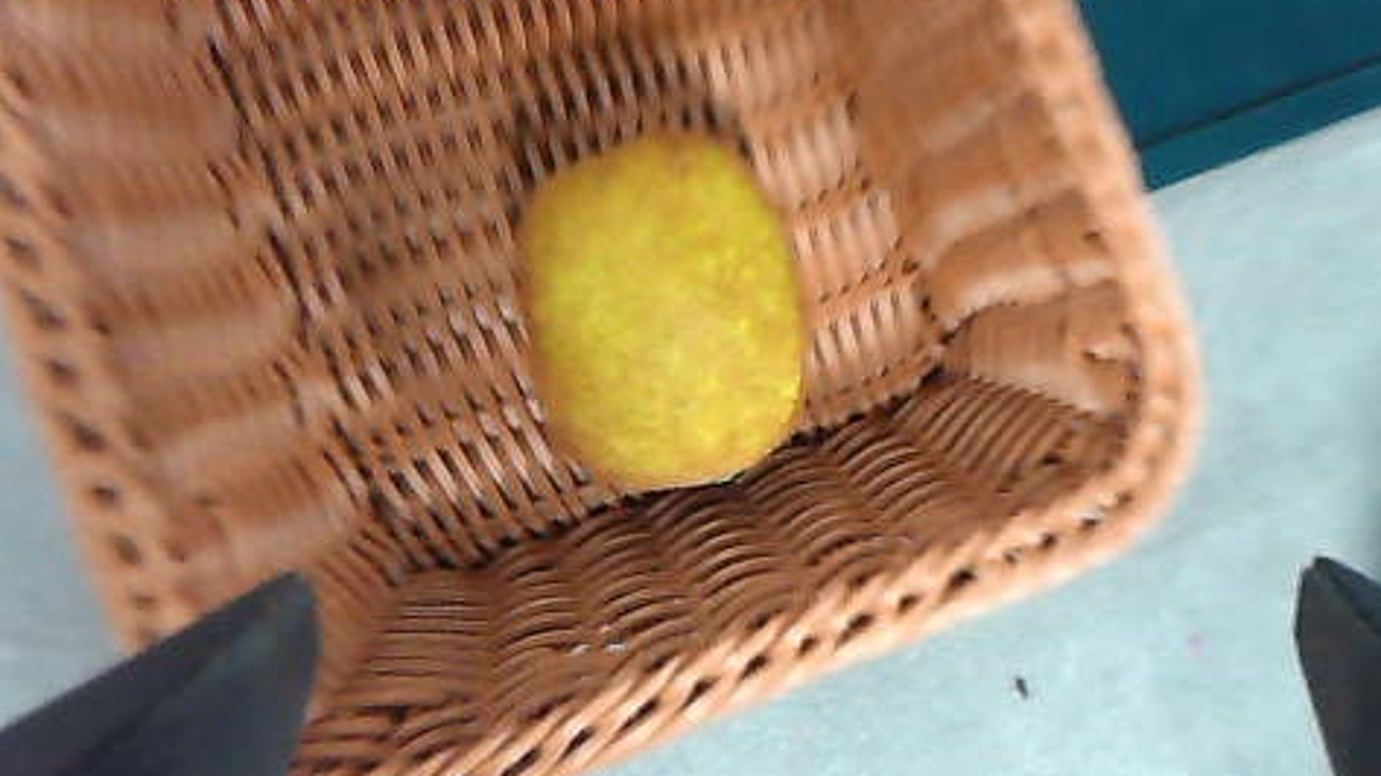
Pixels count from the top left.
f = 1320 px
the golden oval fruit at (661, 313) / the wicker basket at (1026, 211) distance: 0.08m.
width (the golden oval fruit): 0.05m.
